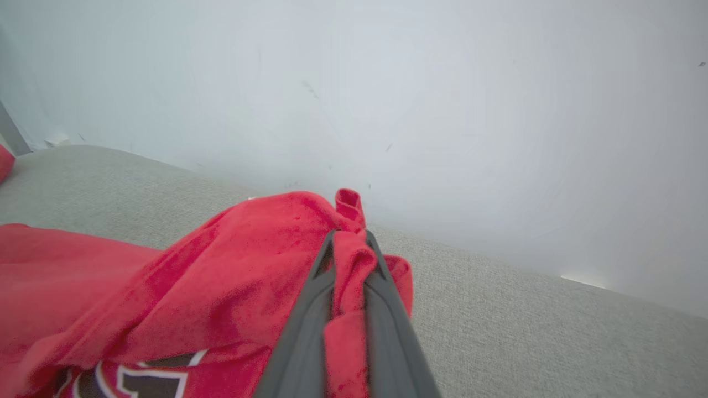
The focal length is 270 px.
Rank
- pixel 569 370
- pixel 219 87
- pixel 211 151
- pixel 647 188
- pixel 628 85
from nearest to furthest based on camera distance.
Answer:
pixel 569 370 < pixel 628 85 < pixel 647 188 < pixel 219 87 < pixel 211 151

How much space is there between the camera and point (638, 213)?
410 millimetres

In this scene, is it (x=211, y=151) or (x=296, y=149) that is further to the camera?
(x=211, y=151)

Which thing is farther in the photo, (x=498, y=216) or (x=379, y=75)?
(x=498, y=216)

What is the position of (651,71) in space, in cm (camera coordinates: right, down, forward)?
(37.9, -15.9, 32.1)

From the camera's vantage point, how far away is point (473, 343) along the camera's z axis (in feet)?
0.644

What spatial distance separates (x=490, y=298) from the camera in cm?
23.7

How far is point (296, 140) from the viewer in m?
0.573

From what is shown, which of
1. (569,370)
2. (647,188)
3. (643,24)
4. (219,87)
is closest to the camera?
(569,370)

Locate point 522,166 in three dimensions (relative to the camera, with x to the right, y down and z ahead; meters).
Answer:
(0.278, -0.050, 0.439)

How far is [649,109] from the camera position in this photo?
34.1 cm

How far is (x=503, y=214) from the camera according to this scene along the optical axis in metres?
0.495

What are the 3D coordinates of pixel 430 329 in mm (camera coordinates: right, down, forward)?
(59, 99, 203)

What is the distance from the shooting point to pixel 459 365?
7.16 inches

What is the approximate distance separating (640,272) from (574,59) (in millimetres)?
397

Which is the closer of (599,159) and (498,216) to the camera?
(599,159)

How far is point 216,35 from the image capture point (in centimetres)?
51.2

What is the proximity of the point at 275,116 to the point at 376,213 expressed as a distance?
293 millimetres

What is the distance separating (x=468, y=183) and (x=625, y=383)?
346 mm

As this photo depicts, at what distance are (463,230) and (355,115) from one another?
0.310 meters

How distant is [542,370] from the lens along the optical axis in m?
0.184

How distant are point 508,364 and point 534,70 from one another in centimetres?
37.2

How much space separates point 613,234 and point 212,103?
81.3 centimetres
